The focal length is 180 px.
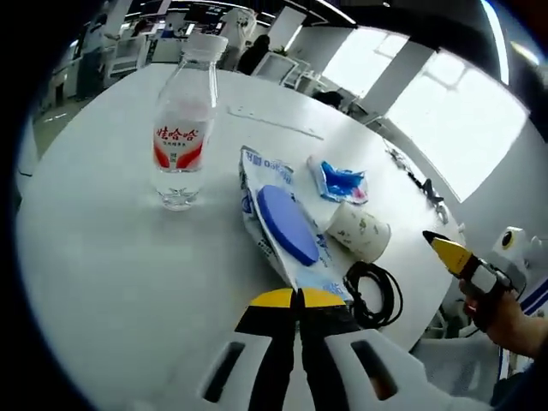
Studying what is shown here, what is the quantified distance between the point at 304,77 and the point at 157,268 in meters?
3.549

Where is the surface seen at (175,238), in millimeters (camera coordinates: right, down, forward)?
(-121, 28, 159)

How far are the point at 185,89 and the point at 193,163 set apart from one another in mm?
67

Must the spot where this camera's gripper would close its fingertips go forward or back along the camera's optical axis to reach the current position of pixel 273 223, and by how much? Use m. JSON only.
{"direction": "forward", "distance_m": 0.039}

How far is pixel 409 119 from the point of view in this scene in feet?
6.481

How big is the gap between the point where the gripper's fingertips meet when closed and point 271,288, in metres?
0.063

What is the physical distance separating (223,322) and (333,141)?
0.575 m

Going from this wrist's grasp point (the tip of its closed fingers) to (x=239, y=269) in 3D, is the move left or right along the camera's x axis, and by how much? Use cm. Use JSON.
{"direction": "left", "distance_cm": 5.1}

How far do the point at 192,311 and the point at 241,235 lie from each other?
0.334 feet

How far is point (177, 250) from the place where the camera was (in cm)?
15.3

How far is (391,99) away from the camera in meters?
2.106

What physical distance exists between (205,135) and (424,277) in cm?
49.1

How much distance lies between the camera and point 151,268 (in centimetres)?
12.8

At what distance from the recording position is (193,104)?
10.1 cm

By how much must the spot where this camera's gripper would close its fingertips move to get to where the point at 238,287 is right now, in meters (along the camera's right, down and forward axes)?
(-0.050, 0.024, 0.038)

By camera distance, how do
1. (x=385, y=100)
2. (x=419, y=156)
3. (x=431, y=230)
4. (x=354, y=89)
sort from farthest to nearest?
(x=354, y=89)
(x=385, y=100)
(x=419, y=156)
(x=431, y=230)

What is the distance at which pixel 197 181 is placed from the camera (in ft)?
0.547

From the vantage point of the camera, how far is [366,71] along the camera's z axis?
2.424 metres

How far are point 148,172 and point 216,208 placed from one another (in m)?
0.114

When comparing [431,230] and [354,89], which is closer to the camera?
[431,230]

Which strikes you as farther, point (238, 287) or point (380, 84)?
point (380, 84)

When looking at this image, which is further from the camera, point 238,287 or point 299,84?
point 299,84

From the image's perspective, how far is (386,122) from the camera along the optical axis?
226.3 centimetres

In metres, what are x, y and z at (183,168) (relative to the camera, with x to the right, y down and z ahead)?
(-0.095, -0.038, 0.137)

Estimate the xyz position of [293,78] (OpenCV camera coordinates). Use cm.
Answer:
(2.6, -230.5, 252.9)

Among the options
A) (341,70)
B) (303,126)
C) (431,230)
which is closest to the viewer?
(303,126)

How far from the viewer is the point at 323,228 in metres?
0.271
